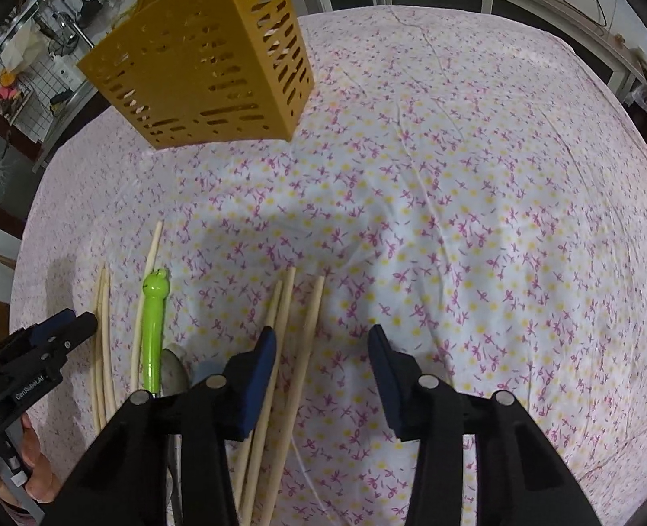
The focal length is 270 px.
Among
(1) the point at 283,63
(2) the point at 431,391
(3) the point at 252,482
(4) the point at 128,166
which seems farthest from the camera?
(4) the point at 128,166

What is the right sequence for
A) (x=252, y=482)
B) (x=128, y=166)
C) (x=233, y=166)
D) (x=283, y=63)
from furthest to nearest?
(x=128, y=166)
(x=233, y=166)
(x=283, y=63)
(x=252, y=482)

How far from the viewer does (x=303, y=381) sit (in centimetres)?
12.5

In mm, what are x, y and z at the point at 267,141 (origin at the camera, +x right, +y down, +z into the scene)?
(-41, -88, 177)

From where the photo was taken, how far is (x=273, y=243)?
150 millimetres

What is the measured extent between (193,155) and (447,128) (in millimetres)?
196

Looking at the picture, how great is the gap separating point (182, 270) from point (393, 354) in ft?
0.452

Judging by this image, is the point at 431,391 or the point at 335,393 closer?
the point at 431,391

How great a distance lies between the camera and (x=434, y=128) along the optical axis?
0.154 meters

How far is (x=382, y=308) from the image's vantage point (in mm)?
129

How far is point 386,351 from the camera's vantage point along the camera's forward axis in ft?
0.311

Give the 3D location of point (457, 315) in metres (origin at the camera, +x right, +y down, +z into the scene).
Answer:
(0.067, 0.026, 0.120)

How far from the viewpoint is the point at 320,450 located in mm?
113

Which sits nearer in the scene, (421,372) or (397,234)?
(421,372)

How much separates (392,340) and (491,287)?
0.060 metres

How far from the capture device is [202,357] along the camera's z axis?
0.138m

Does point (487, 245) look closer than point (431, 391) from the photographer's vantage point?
No

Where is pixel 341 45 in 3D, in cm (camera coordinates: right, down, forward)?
(1.9, -21.8, 20.1)

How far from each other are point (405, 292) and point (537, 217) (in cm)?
10.1

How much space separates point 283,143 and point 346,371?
0.496 feet

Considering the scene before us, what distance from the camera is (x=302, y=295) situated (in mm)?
138

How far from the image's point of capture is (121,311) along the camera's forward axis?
16.0 centimetres

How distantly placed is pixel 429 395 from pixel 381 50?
0.272 meters
